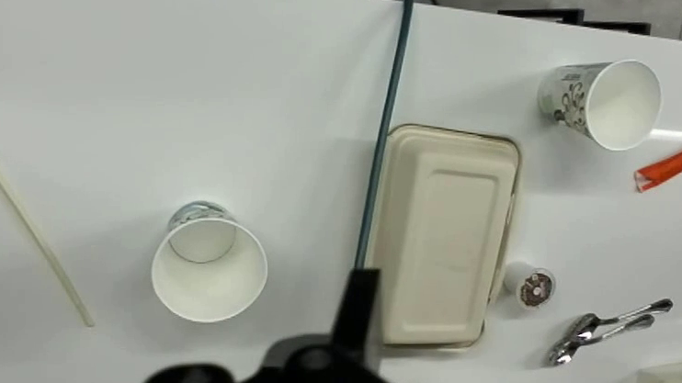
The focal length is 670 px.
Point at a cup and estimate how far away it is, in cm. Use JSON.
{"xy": [210, 256], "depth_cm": 57.0}
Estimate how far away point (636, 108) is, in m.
0.66
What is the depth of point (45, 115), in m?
0.56
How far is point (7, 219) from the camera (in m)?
0.57
